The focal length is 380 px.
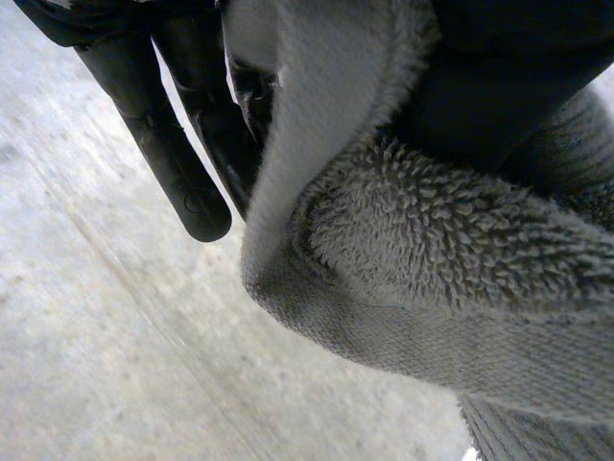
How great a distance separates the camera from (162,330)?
68.8 cm

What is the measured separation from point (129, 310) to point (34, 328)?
0.494 feet

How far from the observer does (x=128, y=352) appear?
656mm

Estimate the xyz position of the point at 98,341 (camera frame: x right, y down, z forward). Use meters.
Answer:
(-0.366, 0.188, 0.652)

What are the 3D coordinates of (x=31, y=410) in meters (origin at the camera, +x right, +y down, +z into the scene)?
(-0.434, 0.277, 0.586)

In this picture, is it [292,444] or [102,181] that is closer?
[292,444]

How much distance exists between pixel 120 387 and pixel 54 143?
0.53 metres

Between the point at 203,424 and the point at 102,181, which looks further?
the point at 102,181

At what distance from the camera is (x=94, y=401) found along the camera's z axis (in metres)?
0.61

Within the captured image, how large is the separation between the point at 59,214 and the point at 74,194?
5.1 cm

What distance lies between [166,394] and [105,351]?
131mm

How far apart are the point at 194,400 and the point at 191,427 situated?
0.04m

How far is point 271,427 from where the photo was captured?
664 mm

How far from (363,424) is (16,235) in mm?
737

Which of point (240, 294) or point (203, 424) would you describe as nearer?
point (203, 424)

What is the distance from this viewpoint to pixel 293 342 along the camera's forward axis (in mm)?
740

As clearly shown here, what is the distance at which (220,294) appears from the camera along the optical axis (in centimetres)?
74.5

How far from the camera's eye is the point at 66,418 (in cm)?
59.3

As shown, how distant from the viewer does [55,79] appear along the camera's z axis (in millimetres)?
862

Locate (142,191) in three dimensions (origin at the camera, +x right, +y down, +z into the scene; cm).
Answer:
(-35.2, -9.0, 79.9)

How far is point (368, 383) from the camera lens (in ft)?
2.44
